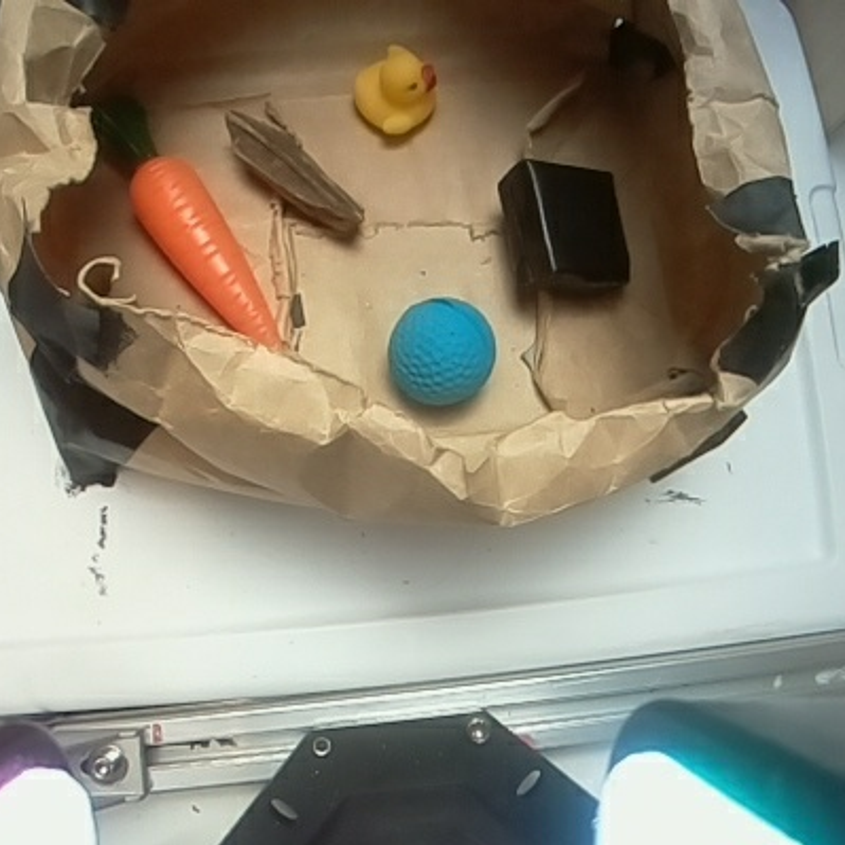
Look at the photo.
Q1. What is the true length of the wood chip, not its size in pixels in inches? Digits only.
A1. 2.7

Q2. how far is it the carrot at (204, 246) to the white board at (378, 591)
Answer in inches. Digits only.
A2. 6.0

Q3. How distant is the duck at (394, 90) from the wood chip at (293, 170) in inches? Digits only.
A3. 2.1

